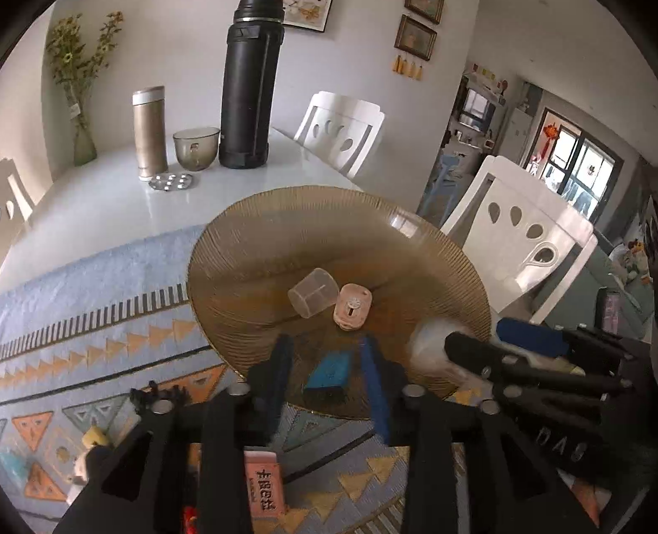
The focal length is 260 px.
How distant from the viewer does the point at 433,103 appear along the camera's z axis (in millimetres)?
1155

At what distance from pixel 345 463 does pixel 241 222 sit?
0.235 meters

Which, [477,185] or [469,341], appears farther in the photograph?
[477,185]

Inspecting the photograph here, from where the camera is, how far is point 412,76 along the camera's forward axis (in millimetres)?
980

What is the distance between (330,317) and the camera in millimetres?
248

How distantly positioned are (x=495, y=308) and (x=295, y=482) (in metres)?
0.614

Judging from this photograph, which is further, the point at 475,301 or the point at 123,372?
the point at 475,301

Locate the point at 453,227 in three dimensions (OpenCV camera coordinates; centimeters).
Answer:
(33.6, -10.7, 63.2)

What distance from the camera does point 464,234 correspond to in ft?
2.142

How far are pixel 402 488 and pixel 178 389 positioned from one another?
0.189 m

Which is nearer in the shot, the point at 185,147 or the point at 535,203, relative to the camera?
the point at 185,147

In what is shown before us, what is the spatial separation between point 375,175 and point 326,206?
44.95 inches

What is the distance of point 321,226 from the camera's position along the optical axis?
0.307m

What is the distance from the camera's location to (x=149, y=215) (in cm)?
32.5

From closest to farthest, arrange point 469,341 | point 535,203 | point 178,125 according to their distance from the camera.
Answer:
point 469,341 < point 535,203 < point 178,125

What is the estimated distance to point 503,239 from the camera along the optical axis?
53.7cm

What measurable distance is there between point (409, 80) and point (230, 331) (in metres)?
1.357

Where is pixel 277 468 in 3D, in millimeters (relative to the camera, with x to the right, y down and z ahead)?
(-32, 129, 126)

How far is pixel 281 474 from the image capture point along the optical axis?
0.136 metres

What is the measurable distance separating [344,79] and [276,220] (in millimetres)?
945

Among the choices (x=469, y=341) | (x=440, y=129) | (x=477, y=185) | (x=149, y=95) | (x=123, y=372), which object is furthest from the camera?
(x=440, y=129)

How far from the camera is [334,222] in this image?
12.25 inches

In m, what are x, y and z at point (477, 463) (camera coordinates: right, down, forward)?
(0.041, 0.052, 0.045)
